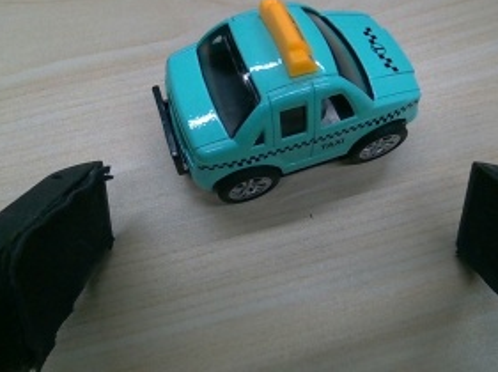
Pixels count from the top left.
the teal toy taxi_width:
0.04 meters.
